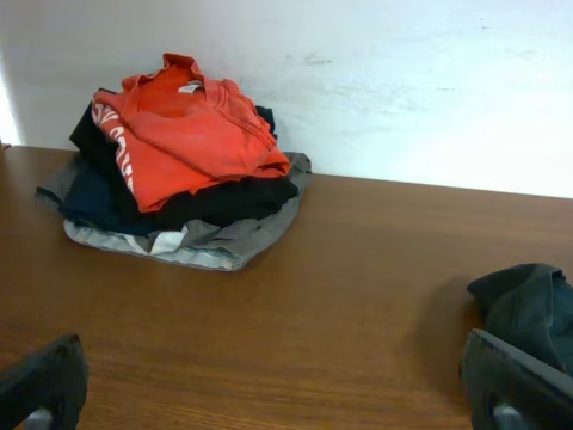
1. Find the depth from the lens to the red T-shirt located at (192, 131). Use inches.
15.4
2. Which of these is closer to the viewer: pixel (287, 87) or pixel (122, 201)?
pixel (122, 201)
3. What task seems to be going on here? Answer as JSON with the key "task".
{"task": "stacking or sorting clothes on a table"}
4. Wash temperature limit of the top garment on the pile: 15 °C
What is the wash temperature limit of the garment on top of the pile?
15 °C
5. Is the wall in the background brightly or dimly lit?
The wall is brightly lit.
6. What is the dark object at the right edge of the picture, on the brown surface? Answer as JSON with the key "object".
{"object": "crumpled dark cloth"}
